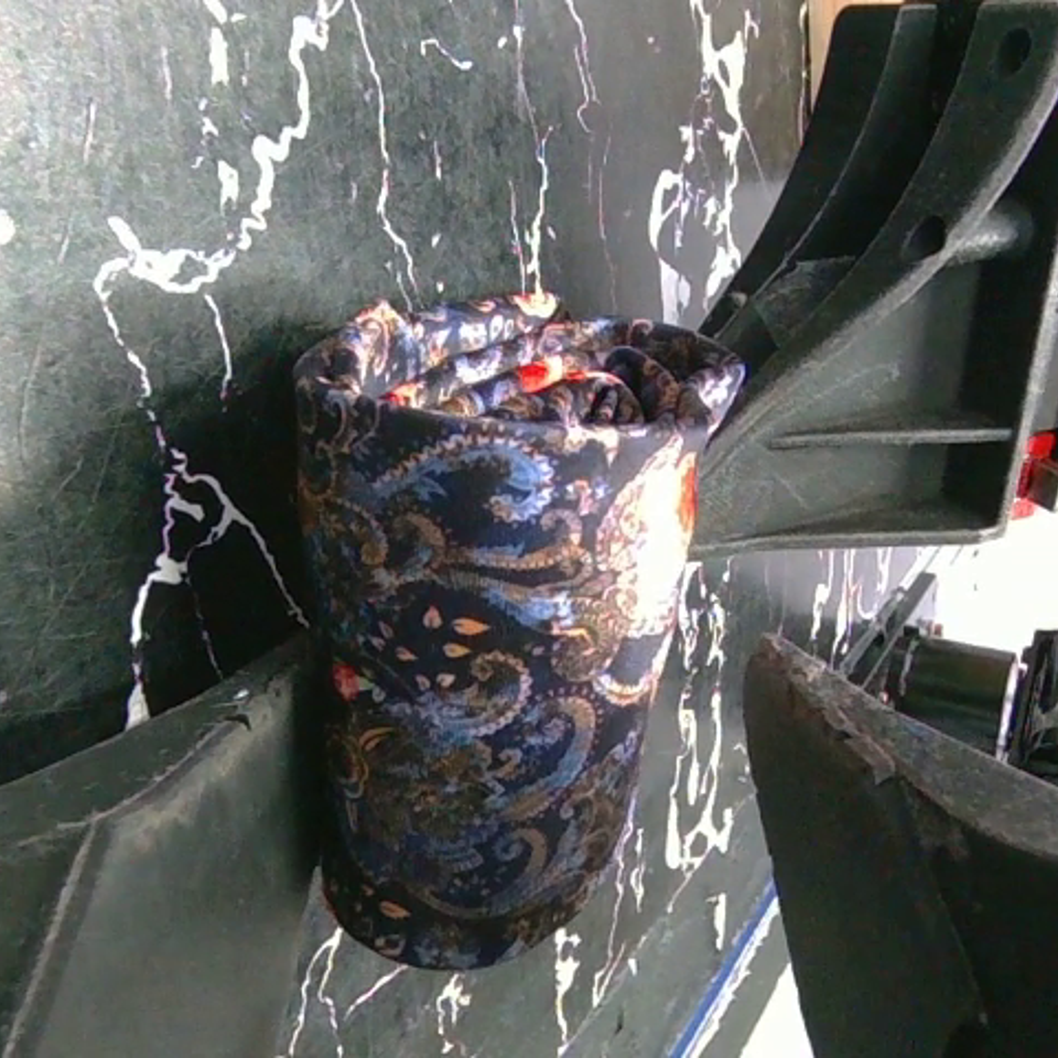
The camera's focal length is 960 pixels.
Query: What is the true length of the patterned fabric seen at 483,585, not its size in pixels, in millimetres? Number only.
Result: 99
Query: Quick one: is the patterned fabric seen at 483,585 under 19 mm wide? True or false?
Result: false
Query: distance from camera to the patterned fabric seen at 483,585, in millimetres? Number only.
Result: 105
